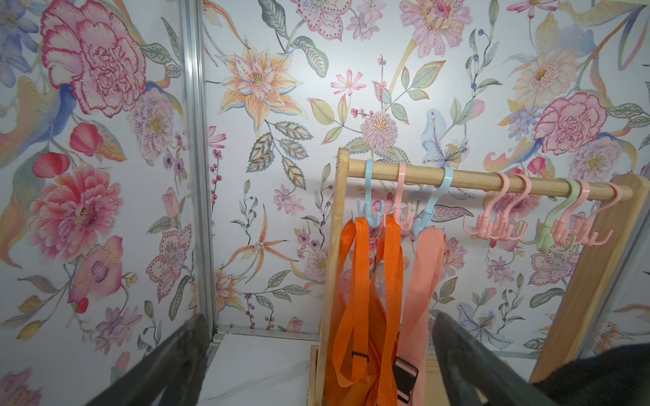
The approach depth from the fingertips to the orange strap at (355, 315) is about 0.20 meters.
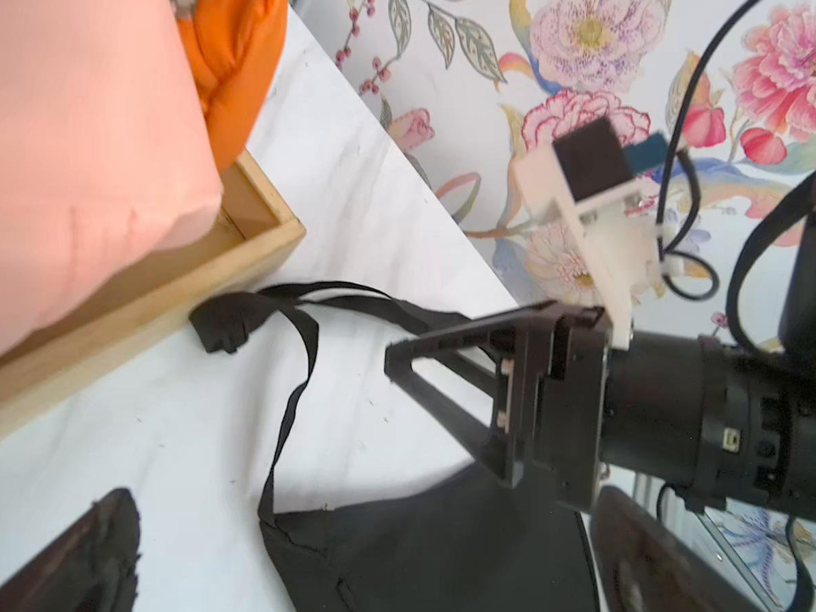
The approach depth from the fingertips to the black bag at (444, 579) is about 0.12 meters.
